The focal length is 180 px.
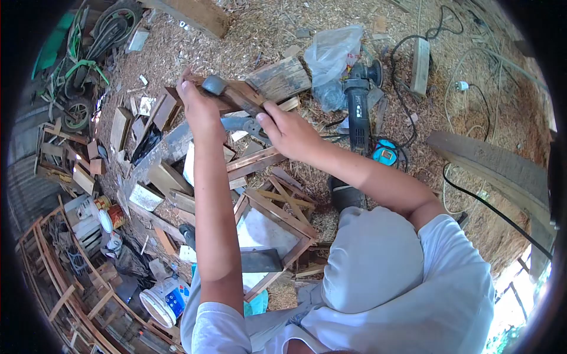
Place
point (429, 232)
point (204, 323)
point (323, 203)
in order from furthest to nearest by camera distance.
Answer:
point (323, 203) > point (204, 323) > point (429, 232)

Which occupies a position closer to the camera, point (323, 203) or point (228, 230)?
point (228, 230)

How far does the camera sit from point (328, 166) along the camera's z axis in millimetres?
314

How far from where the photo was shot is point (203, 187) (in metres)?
0.264

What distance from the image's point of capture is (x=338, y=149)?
315 millimetres

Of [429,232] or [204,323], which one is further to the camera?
[204,323]

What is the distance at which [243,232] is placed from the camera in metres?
0.460

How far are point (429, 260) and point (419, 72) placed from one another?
0.503 metres

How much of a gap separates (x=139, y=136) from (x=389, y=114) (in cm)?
105.1

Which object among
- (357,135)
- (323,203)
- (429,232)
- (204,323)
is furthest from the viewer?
(323,203)

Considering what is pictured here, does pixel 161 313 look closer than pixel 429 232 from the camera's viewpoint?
No

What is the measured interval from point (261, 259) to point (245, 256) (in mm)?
49

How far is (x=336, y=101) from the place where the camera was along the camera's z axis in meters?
0.484

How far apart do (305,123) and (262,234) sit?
0.937 ft

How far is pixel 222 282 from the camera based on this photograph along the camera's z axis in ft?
0.901

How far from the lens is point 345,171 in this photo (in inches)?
11.98

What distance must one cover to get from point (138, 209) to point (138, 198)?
0.728ft

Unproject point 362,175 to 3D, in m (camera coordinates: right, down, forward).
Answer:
(0.132, -0.012, 0.296)

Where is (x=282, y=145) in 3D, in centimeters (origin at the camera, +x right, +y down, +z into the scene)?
(-0.7, -6.6, 31.7)

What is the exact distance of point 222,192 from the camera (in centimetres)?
28.2

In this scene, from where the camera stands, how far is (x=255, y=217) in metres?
0.434

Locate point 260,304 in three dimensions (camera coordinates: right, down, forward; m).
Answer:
(-0.131, 0.622, 0.771)

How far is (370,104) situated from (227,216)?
504 millimetres
